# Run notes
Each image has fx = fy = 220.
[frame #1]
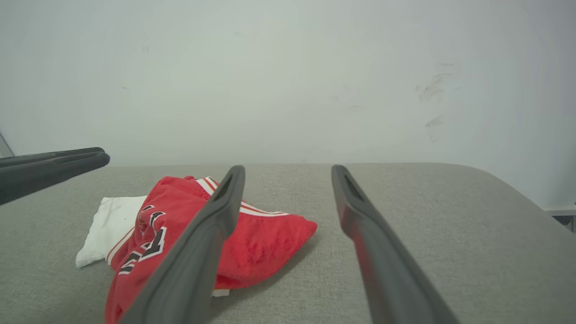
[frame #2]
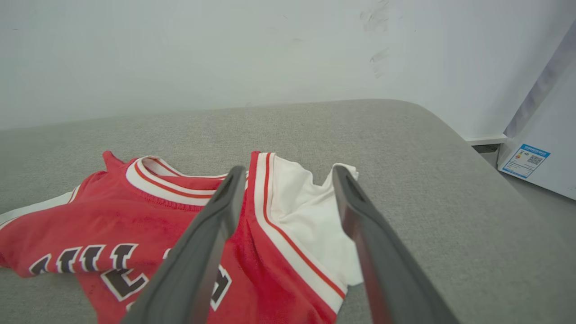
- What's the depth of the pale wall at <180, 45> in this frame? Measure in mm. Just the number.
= 505
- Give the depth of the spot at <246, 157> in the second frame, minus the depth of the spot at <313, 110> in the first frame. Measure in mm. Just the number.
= -305
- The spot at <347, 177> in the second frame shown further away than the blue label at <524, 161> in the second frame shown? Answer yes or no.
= no
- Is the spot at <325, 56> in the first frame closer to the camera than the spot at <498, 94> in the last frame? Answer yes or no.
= yes
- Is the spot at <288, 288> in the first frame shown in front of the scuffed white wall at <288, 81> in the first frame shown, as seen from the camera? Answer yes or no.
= yes
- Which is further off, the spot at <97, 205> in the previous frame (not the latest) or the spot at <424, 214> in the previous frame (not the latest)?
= spot at <97, 205> in the previous frame (not the latest)
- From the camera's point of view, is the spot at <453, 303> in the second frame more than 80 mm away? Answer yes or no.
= yes
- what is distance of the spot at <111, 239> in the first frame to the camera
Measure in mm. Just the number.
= 277
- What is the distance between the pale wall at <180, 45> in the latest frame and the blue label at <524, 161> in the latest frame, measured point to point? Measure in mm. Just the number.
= 1035
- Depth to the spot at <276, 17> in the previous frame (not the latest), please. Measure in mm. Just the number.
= 503
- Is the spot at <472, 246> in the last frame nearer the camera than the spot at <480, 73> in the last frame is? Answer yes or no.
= yes
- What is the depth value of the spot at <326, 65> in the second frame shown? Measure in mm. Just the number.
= 555
